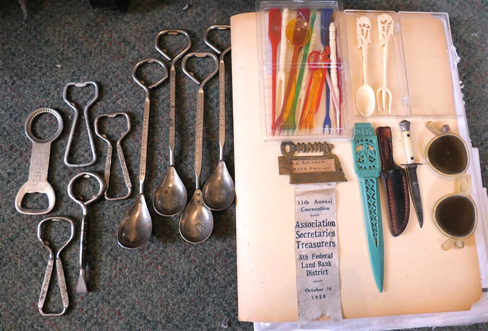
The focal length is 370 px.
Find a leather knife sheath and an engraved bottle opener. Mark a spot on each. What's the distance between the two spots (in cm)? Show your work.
Leather knife sheath: at (393, 183), depth ≈ 38.9 cm
Engraved bottle opener: at (38, 165), depth ≈ 41.8 cm
Gap in the image plane ≈ 38.6 cm
Depth gap = 41.8 − 38.9 = 2.9 cm
Distance = √(gap in the image plane² + depth gap²) = √(38.6² + 2.9²) = 38.7 cm
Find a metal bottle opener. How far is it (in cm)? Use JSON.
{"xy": [84, 225], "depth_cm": 40.0}
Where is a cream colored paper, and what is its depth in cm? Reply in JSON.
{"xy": [274, 220], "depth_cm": 38.7}
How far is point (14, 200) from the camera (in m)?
0.416
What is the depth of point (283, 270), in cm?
37.9
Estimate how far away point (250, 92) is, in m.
0.412
